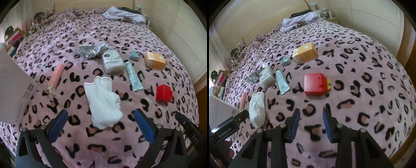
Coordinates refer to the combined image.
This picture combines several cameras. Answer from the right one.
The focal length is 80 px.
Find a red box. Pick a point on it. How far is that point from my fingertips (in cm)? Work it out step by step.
Where the fingertips would meet: pixel (311, 111), depth ~ 12.9 cm
Red box: pixel (314, 84), depth ~ 19.6 cm
Ahead = object depth - fingertip depth = 19.6 - 12.9 = 6.7 cm
Right of the fingertips ~ 0.8 cm
Down from the fingertips ~ -4.9 cm
Total distance = sqrt(ahead**2 + right**2 + down**2) = sqrt(6.7**2 + 0.8**2 + (-4.9)**2) = 8.3 cm
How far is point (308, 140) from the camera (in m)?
0.159
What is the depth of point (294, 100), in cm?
22.4
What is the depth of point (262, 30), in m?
1.085
